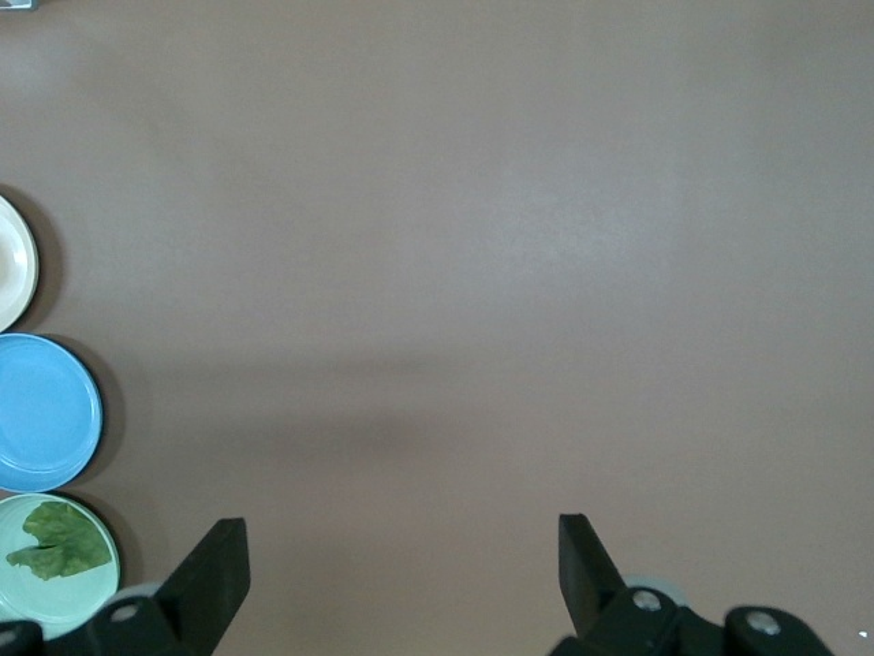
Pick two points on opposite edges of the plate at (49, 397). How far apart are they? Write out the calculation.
Physical size: about 18.4 cm
Opposite edges: (51, 340), (51, 488)
Size in pixels = 488 - 340 = 148 px
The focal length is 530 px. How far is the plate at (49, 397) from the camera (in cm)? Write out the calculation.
Distance from the camera = focal length * physical size / size in pixels = 530 * 18.4 / 148 = 65.9 cm
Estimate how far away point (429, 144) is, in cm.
61.1
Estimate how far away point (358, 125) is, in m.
0.613
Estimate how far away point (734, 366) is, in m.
0.610
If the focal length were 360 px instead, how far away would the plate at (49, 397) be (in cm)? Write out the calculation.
Distance from the camera = focal length * physical size / size in pixels = 360 * 18.4 / 148 = 44.8 cm
